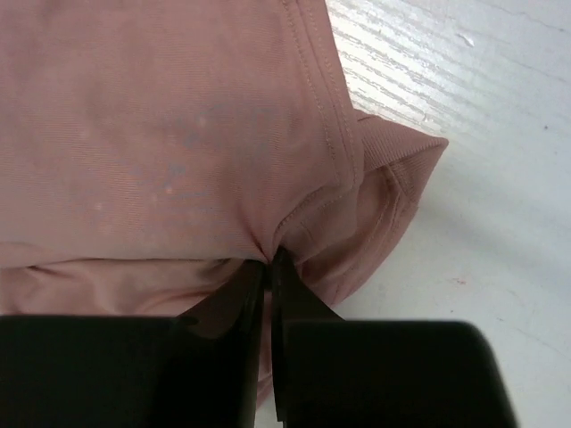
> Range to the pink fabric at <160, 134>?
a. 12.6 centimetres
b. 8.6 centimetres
a.
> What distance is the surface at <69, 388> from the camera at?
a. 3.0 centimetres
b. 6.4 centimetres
a.
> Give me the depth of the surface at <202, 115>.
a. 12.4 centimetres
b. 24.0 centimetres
a.
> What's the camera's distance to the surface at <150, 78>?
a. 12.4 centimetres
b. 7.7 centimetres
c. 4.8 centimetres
a.
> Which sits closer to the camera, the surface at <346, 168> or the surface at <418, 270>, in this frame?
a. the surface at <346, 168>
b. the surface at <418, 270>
a.
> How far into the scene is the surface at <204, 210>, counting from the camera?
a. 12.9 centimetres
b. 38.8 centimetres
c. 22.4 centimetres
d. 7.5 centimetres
a.
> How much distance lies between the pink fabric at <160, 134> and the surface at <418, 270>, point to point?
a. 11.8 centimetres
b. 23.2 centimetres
a.
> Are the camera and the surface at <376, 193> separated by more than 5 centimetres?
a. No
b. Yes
b.
